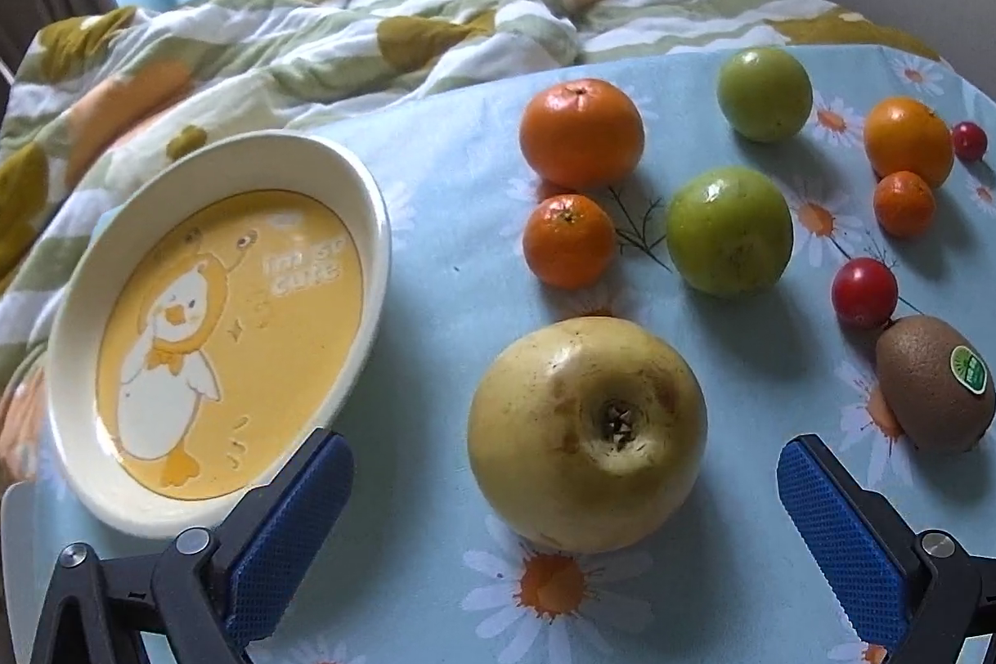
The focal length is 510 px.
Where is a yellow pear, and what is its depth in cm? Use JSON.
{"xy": [586, 433], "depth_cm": 11.9}
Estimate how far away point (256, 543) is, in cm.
6.5
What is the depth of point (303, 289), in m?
0.200
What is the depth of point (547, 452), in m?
0.117
